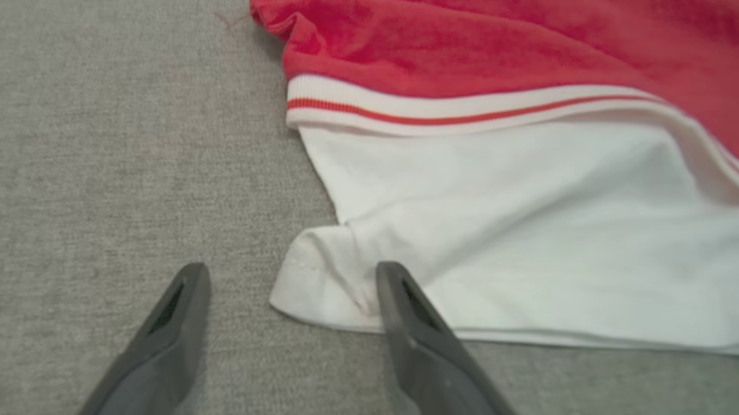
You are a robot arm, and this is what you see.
Input: I'm checking: the point at 517,344 further than 7in from the camera?
Output: No.
Input: Tell me the distance from the viewpoint to the point at 451,335.
Output: 3.2in.
Input: what's the real distance the point at 132,293 to the point at 229,399
Output: 1.4in.
Input: The point at 369,266 is it farther from camera than the point at 229,399?
Output: Yes.
